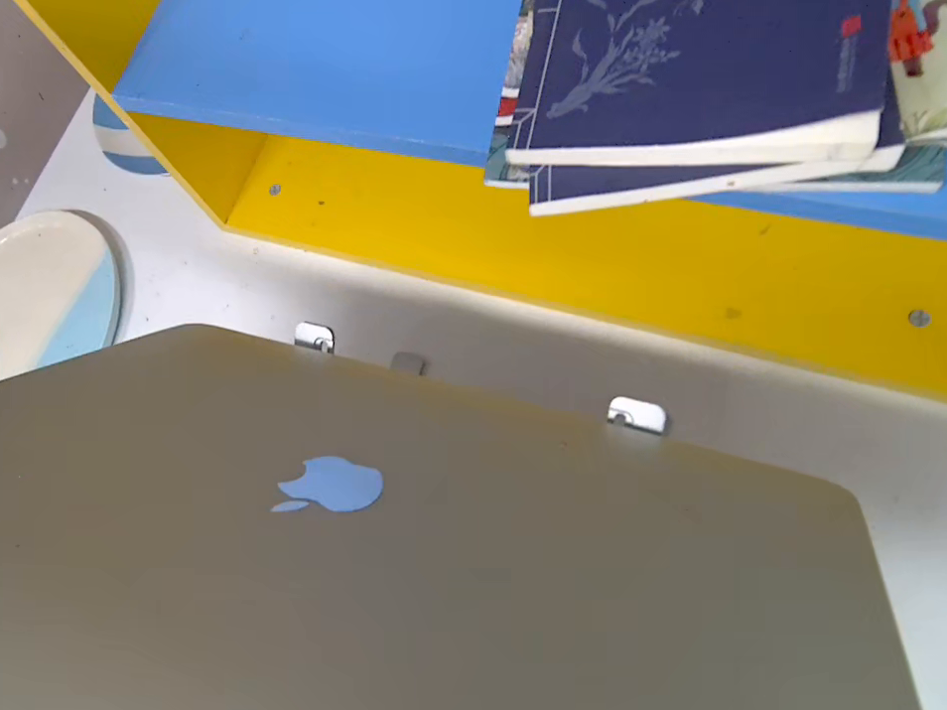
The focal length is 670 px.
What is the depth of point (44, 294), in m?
0.577
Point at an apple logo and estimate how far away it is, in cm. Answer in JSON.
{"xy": [335, 485], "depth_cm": 21.1}
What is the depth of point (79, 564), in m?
0.167
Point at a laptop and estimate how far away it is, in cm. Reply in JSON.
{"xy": [347, 592], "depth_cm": 16.5}
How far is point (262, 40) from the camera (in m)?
0.385
